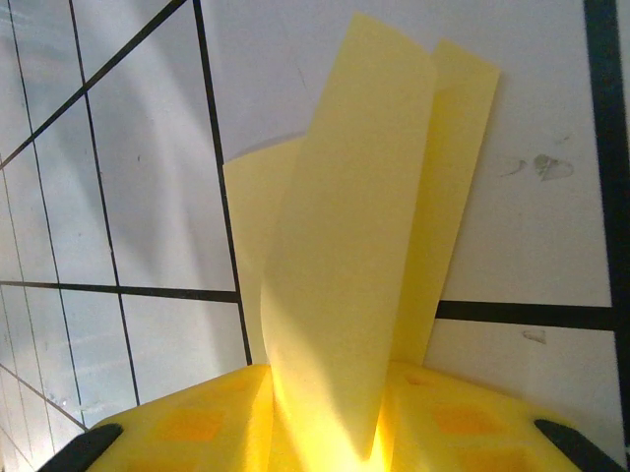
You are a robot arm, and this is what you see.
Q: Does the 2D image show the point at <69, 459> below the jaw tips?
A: yes
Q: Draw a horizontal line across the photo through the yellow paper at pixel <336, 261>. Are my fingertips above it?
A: no
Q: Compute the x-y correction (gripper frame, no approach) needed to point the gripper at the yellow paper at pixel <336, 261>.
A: 0.3 centimetres to the right / 2.9 centimetres up
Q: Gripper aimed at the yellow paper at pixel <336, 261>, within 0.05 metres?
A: yes
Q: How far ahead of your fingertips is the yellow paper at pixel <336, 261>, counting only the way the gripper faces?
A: 0.9 centimetres
